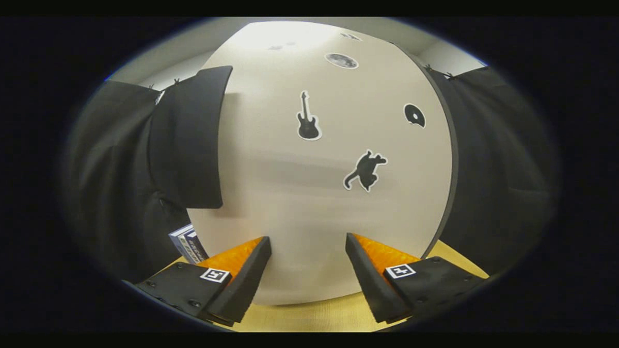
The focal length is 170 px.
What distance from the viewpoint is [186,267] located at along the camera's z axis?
0.064 metres

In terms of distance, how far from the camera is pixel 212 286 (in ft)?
0.175

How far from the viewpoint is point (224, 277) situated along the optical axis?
0.065 metres

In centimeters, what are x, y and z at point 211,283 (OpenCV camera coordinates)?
(-4.9, 6.2, 5.6)

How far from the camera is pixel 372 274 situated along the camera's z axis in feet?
0.260

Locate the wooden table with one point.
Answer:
(306, 316)

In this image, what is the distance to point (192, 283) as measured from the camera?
5.1 centimetres

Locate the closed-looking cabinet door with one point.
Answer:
(322, 195)

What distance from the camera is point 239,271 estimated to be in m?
0.080

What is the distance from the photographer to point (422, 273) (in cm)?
5.9

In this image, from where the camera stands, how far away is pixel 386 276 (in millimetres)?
70
